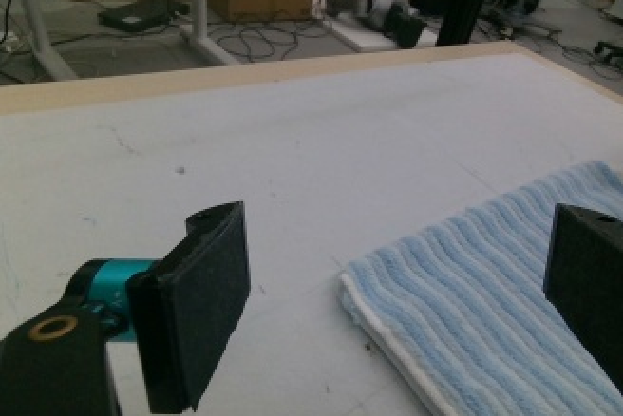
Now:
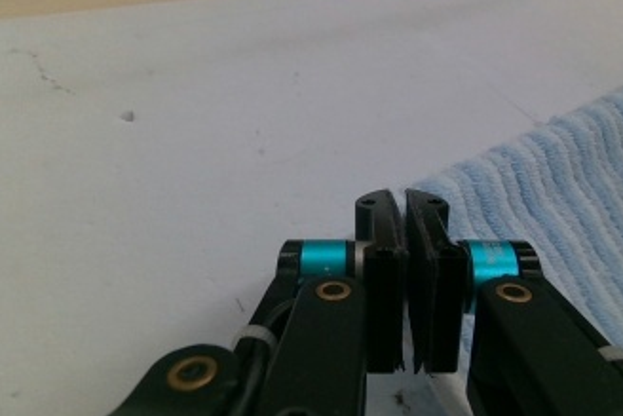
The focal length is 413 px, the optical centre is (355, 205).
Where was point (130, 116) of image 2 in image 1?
[181, 170]
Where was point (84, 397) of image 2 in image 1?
hidden
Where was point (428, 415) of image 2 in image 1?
[386, 357]
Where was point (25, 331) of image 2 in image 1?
hidden
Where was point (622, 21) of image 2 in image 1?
[554, 102]
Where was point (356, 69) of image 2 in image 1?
[341, 138]
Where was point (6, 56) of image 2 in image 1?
[95, 130]
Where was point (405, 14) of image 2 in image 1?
[380, 98]
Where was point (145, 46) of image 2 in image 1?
[188, 123]
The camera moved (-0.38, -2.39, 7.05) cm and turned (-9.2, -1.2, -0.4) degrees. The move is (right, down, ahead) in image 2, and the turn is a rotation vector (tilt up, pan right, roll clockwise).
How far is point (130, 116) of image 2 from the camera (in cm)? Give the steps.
In image 1: (181, 170)
Lens distortion: small
Without the rotation = (181, 170) rotated by (9.2, 1.2, 0.4) degrees = (187, 101)
Shift in x = 187 - 130 = 57 px
Pixels from centre = 187 - 355 = -168 px
Depth = (focal length * move right - pixels from centre * move ahead) / shift = (413 * (-0.38) - (-168) * 7.05) / 57 = (-156.94 - (-1184.4)) / 57 = 1027.46 / 57 = 18.0 cm
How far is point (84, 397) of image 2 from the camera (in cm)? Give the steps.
In image 1: hidden, so can't triangulate
Estimated depth ≈ 10.6 cm
